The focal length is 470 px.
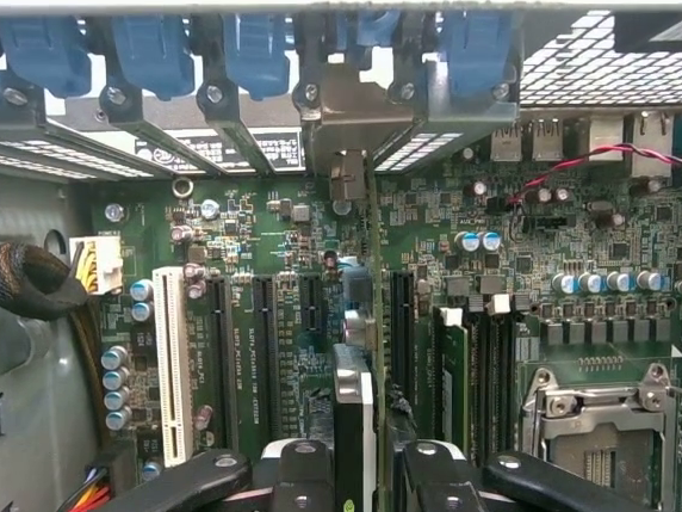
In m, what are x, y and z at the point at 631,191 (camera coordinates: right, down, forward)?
(0.133, -0.029, 0.216)

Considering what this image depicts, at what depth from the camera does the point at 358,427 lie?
0.425 ft

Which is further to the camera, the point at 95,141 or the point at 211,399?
the point at 211,399

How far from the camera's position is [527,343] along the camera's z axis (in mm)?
219

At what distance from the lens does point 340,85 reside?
0.101 m

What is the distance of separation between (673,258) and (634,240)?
2.1 centimetres

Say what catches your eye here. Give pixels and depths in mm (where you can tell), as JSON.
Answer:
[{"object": "blue slot clips", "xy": [256, 51], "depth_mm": 87}, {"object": "green motherboard", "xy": [526, 287], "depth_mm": 217}, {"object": "silvery end bracket", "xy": [354, 369]}]

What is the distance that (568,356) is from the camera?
22.0 cm

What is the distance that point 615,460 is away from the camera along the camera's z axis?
0.731ft

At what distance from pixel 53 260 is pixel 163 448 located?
0.298 ft

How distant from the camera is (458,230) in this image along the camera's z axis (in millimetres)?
214

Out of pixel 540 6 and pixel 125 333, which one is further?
pixel 125 333

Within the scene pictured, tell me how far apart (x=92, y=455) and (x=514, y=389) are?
195 millimetres

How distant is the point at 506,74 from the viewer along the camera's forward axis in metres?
0.102

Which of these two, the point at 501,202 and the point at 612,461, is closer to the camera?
the point at 501,202

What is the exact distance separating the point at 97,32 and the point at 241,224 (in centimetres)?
12.1

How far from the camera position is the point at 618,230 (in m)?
0.218

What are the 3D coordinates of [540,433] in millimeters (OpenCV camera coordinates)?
(93, 83, 217)
